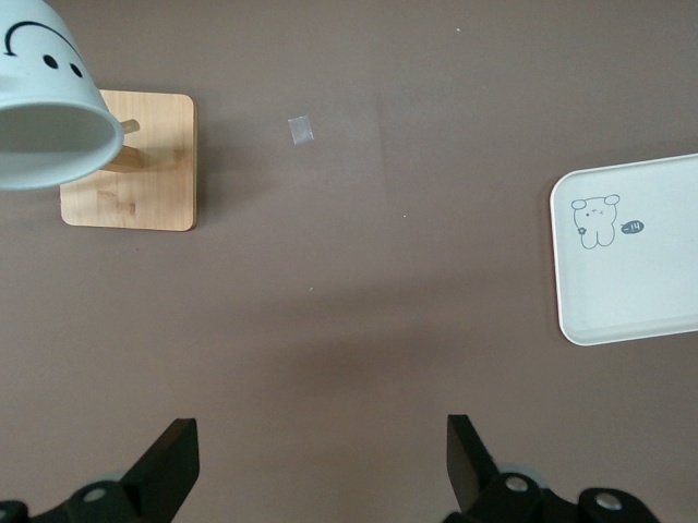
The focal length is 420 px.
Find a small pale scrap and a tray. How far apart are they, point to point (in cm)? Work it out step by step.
Small pale scrap: at (301, 131), depth ≈ 50.5 cm
Tray: at (624, 218), depth ≈ 51.4 cm
Difference across the image ≈ 40.8 cm
Depth difference = 51.4 − 50.5 = 0.9 cm
Straight-line distance = √(difference across the image² + depth difference²) = √(40.8² + 0.9²) = 40.8 cm
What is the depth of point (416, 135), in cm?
50.6
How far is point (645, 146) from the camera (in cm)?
50.5
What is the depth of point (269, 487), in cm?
56.8
